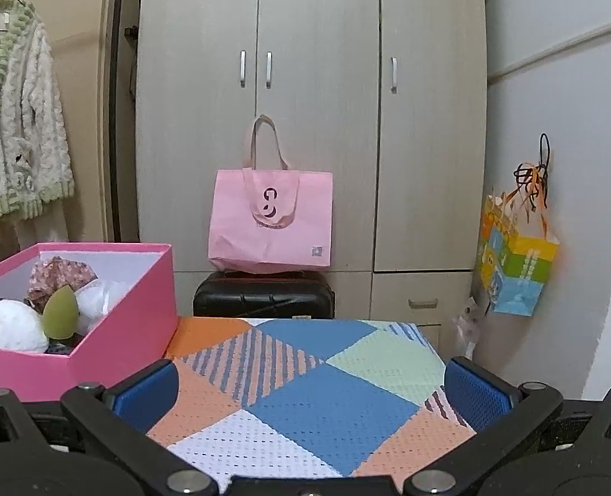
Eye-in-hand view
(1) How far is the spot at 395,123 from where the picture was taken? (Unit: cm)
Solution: About 114.5 centimetres
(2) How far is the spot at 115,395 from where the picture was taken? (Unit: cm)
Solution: About 9.0 centimetres
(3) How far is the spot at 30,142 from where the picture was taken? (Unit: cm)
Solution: About 102.5 centimetres
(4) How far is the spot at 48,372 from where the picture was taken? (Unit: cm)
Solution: About 21.9 centimetres
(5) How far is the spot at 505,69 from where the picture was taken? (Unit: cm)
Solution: About 106.9 centimetres
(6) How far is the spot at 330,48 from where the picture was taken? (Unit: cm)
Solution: About 108.1 centimetres
